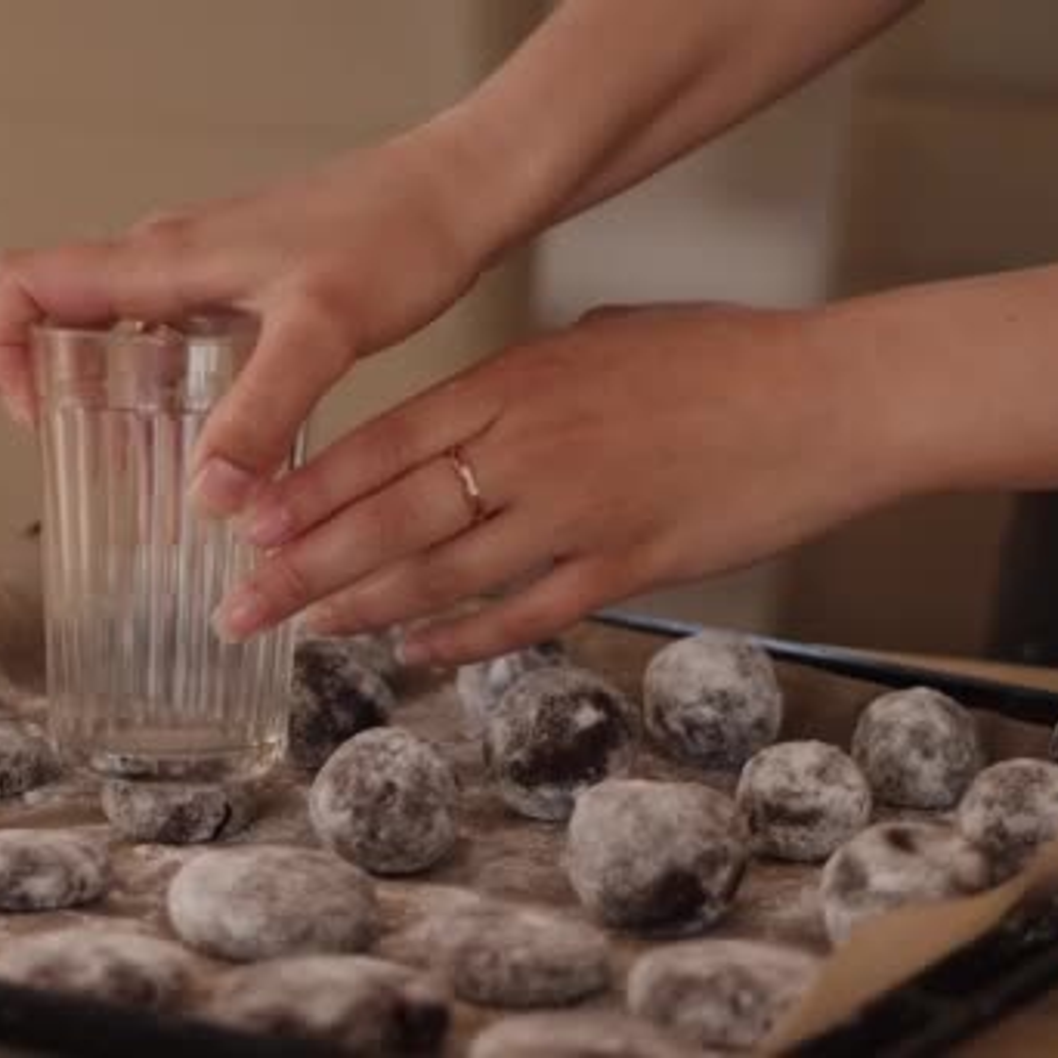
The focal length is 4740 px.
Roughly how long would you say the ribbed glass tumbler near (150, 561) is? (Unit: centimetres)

10.4 cm.

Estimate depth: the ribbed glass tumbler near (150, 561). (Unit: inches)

42.6 in.

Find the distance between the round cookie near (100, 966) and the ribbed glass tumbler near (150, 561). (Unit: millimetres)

167 mm.

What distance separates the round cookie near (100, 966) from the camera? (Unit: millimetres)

937 mm.

